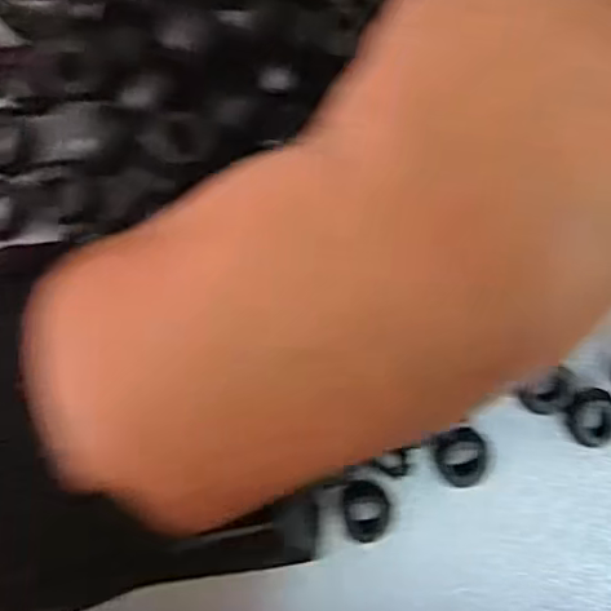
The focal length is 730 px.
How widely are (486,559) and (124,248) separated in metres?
0.153

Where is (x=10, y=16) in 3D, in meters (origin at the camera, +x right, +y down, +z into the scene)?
(-0.075, -0.075, 0.210)

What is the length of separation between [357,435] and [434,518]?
0.110 metres

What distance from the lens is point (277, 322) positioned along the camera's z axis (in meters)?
0.130

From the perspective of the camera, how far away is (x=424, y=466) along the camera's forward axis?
0.708 feet

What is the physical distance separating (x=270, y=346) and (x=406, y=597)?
0.441 feet

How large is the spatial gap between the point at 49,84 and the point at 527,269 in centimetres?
13.6

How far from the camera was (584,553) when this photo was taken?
22.5 cm

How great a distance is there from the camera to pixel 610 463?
0.729 feet

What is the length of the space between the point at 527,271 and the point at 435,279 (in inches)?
0.69

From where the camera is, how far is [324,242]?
0.130 m

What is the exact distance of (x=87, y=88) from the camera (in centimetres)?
20.1

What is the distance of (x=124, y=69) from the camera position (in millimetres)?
200

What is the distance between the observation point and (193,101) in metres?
0.199

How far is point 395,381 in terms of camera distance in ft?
0.428

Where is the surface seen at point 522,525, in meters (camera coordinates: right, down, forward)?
(0.070, 0.071, 0.227)

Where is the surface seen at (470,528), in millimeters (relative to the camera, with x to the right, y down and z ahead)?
(53, 72, 227)
